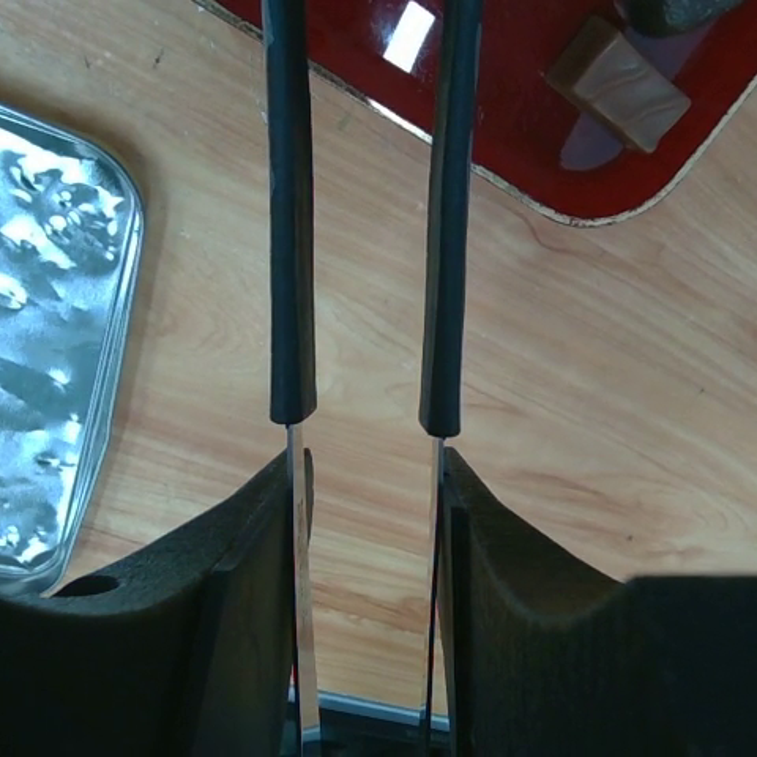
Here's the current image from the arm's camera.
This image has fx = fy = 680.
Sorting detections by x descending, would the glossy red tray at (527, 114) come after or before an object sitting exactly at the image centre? before
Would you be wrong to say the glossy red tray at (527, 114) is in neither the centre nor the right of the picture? yes
